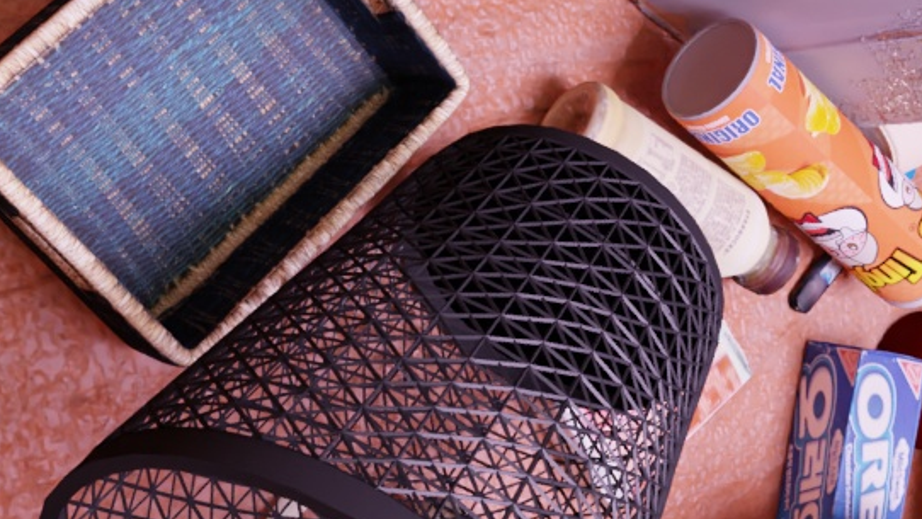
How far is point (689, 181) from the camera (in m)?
0.81
